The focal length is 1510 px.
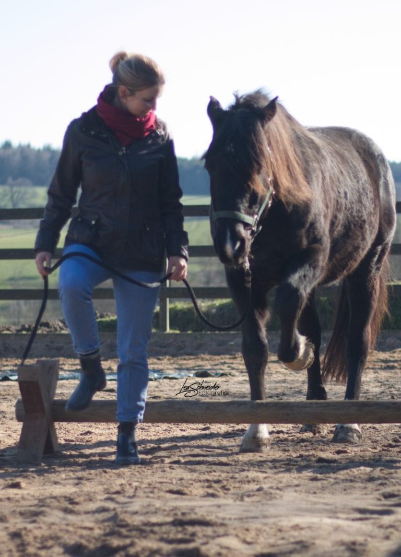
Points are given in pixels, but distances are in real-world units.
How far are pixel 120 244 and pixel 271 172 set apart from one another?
1.30 meters

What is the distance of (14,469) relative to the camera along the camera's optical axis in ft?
26.4

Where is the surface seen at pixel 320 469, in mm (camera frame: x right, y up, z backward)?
(614, -973, -7730)

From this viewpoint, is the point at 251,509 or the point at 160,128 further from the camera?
the point at 160,128

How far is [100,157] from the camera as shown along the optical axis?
25.2 feet

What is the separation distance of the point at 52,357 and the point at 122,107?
12.8 meters

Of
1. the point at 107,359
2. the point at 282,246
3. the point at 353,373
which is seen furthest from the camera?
the point at 107,359

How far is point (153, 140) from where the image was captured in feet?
26.2

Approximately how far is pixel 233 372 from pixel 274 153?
8.19 metres

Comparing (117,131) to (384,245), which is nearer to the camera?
(117,131)

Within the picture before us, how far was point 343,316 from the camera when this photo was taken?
12.4 metres

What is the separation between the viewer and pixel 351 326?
38.5ft

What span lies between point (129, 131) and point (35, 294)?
1484cm

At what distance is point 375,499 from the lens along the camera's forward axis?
622 centimetres

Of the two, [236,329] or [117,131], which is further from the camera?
[236,329]

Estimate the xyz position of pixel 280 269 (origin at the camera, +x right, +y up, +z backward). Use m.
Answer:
(0.50, 0.06, -9.48)

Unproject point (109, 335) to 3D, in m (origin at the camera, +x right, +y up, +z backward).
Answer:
(-1.28, -0.80, -21.42)

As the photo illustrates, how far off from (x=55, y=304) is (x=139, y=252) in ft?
178

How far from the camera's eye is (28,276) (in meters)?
79.5

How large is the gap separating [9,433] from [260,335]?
1846mm

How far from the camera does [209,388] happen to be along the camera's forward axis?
1385 centimetres

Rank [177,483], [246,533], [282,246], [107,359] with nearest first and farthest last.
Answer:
1. [246,533]
2. [177,483]
3. [282,246]
4. [107,359]

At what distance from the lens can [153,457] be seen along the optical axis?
8.59 meters
